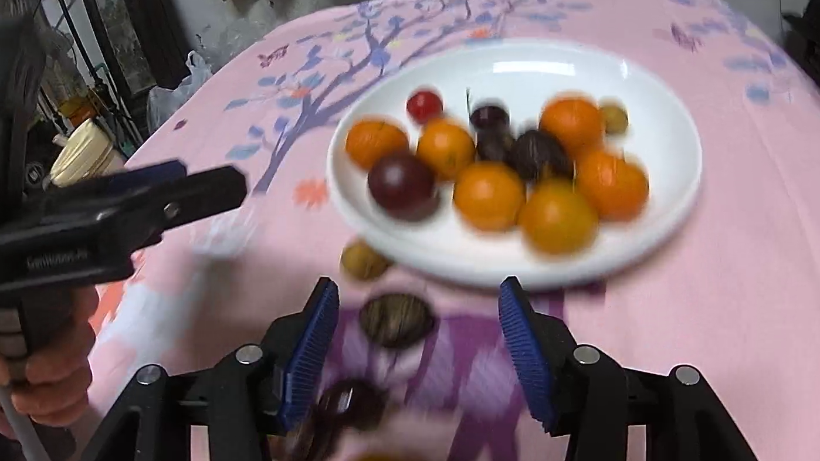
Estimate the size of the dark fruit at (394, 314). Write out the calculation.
Actual span ≈ 3.0 cm
Opposite edges: (384, 292), (410, 348)
Apparent span = √((410 - 384)² + (348 - 292)²) = 62 px
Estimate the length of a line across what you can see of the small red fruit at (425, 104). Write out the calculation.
Actual span ≈ 2.8 cm
Opposite edges: (408, 113), (440, 97)
Apparent span = √((440 - 408)² + (113 - 97)²) = 36 px
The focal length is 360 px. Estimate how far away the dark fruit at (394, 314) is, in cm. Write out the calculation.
Distance from the camera = focal length × actual span / apparent span = 360 × 3.0 / 62 = 17.4 cm
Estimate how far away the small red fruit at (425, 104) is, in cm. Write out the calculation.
Distance from the camera = focal length × actual span / apparent span = 360 × 2.8 / 36 = 28.0 cm
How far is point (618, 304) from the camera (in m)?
0.15
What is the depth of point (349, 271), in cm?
19.2
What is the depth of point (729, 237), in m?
0.15
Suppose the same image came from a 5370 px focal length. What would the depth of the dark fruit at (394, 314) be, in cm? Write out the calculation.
Distance from the camera = focal length × actual span / apparent span = 5370 × 3.0 / 62 = 259.8 cm
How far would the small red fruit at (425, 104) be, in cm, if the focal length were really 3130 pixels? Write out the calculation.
Distance from the camera = focal length × actual span / apparent span = 3130 × 2.8 / 36 = 243.4 cm
